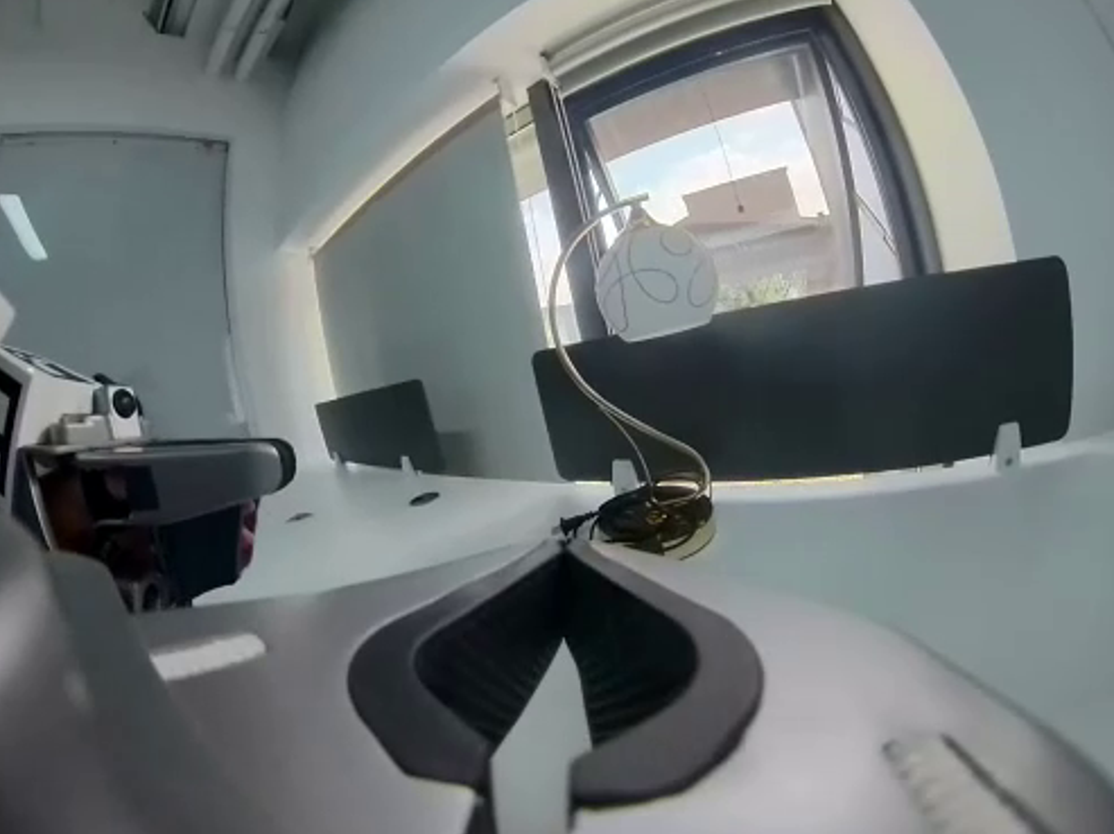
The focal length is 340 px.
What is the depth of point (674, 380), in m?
0.452
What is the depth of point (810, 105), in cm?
63.6
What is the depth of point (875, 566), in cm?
23.6
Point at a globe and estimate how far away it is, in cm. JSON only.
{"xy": [656, 285], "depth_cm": 30.4}
